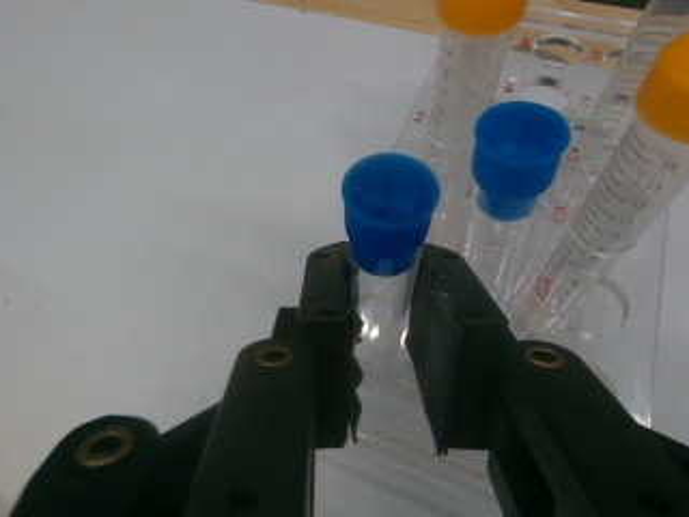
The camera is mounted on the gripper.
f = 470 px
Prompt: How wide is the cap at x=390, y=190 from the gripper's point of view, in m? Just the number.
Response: 0.013

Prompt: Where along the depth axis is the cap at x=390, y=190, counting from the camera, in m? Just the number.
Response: 0.070

